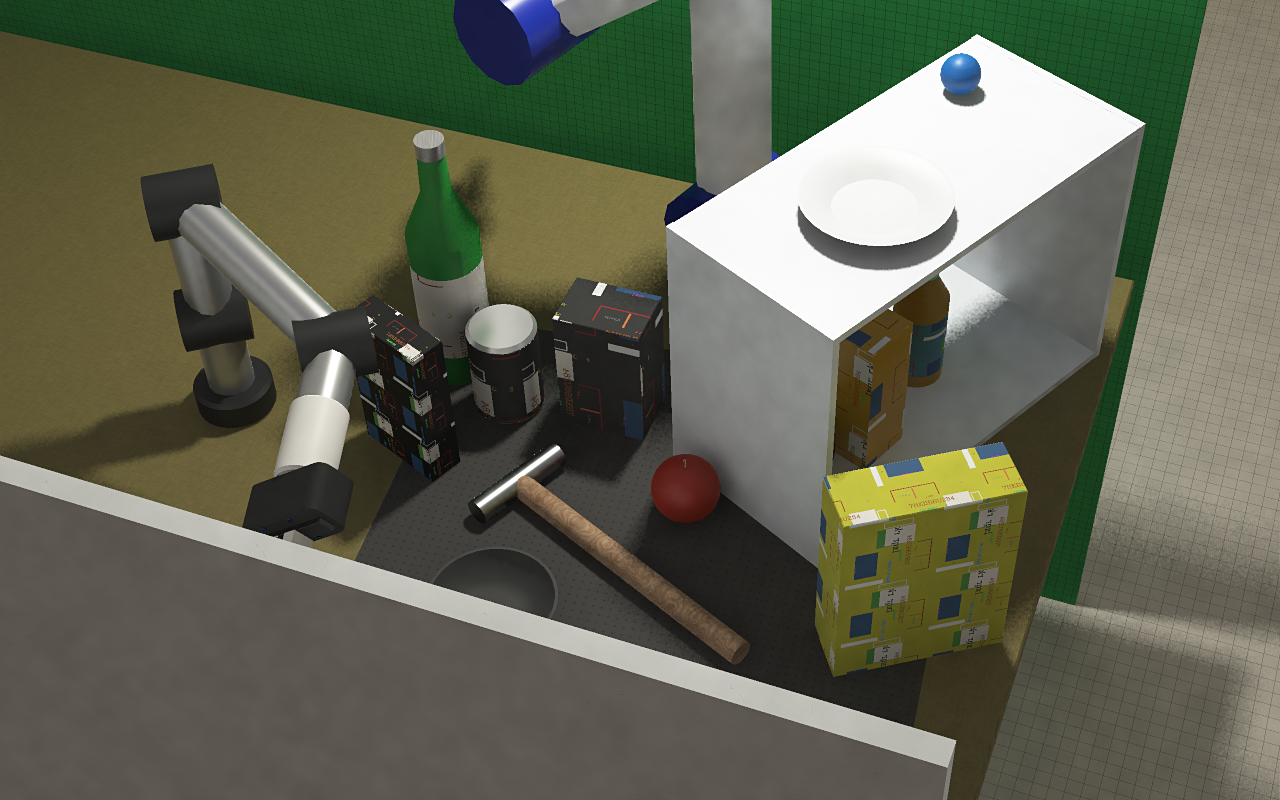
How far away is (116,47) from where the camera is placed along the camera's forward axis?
2467 millimetres

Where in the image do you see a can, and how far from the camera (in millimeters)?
(505, 363), 1859 millimeters

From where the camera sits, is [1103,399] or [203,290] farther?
[1103,399]

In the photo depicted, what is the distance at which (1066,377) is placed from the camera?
194.2 centimetres

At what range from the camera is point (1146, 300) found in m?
2.941

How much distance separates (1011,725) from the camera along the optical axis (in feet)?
7.820

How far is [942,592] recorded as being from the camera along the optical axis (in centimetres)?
163.0

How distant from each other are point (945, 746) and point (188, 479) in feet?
3.425

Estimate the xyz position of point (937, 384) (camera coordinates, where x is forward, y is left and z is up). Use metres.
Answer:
(1.934, -0.314, 0.016)

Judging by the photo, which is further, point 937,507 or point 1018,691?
point 1018,691

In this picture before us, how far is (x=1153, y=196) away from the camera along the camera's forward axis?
79.01 inches

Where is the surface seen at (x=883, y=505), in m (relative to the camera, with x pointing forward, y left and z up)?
(1.549, -0.206, -0.089)

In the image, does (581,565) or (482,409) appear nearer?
(581,565)

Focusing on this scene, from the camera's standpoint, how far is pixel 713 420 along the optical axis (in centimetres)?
178.5

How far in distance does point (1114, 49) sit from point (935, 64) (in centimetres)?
21.2

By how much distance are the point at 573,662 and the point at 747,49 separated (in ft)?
2.787

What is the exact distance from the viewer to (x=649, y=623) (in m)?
1.736

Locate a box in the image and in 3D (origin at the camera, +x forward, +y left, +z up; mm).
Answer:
(610, 357), at (1832, 30, 43)

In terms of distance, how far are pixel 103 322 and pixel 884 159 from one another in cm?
91.5
